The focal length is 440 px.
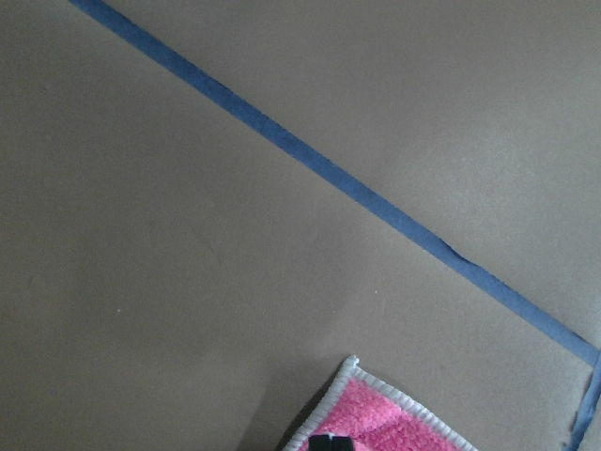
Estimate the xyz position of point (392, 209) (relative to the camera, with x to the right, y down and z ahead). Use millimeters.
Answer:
(47, -9, 225)

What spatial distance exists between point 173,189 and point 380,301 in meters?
0.113

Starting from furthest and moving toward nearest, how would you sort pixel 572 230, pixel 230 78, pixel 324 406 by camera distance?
pixel 572 230 → pixel 230 78 → pixel 324 406

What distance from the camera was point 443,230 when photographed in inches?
9.03

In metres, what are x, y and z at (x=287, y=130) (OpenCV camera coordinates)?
(-0.007, -0.050, 0.221)

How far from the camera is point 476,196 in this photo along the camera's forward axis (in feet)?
0.778

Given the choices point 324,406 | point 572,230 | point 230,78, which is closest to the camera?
point 324,406

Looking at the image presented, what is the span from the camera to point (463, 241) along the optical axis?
231 millimetres

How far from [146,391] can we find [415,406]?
122 mm

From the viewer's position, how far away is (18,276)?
7.25 inches

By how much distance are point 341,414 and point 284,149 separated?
128 mm

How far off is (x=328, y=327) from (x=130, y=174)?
11.6 cm

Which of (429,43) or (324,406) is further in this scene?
(429,43)

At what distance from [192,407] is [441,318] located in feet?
0.414

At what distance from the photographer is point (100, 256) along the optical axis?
0.192 meters

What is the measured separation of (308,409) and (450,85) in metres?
0.188

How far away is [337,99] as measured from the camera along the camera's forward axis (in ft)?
0.755

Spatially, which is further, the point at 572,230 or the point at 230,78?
the point at 572,230

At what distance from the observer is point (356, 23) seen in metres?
0.241

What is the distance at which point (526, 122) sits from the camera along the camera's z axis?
253 millimetres

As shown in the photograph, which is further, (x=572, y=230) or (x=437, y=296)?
(x=572, y=230)

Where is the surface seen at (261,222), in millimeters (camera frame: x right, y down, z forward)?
(-19, -3, 210)

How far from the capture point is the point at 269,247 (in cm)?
20.8
